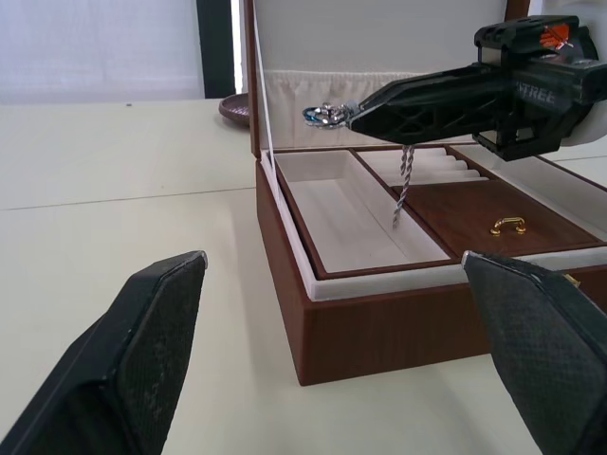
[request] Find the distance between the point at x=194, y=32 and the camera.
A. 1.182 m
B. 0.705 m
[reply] B.
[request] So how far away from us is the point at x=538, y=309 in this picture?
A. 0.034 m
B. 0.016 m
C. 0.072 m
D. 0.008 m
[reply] C.
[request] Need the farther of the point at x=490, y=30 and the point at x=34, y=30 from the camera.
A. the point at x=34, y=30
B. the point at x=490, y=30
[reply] A.
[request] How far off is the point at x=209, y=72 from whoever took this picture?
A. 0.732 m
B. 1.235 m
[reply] A.
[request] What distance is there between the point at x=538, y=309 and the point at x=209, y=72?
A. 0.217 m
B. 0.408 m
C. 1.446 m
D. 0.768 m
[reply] D.
